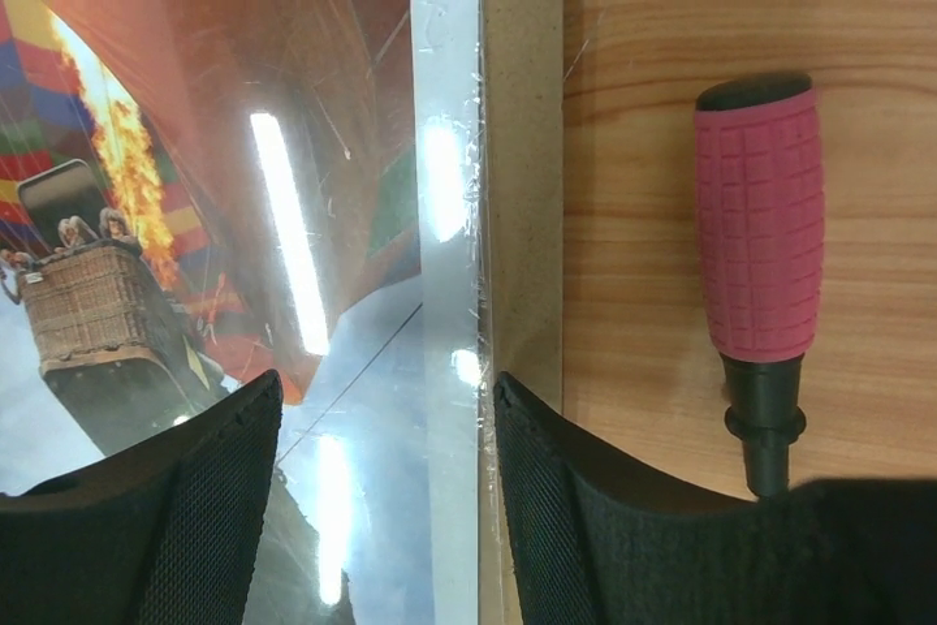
depth reading for the pink handle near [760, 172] = 0.096m
TCP lateral offset to the pink handle = Right: 0.067m
